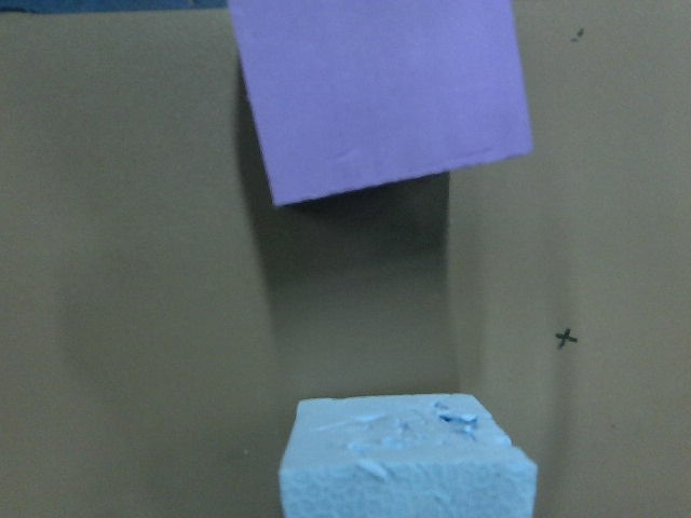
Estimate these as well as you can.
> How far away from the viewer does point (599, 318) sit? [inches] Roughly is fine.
7 inches
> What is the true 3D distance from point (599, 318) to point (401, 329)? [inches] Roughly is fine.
3 inches
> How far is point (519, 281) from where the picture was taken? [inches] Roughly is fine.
7 inches
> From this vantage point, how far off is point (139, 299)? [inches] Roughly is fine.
6 inches
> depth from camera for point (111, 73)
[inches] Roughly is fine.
6 inches
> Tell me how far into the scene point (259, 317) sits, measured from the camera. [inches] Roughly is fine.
7 inches
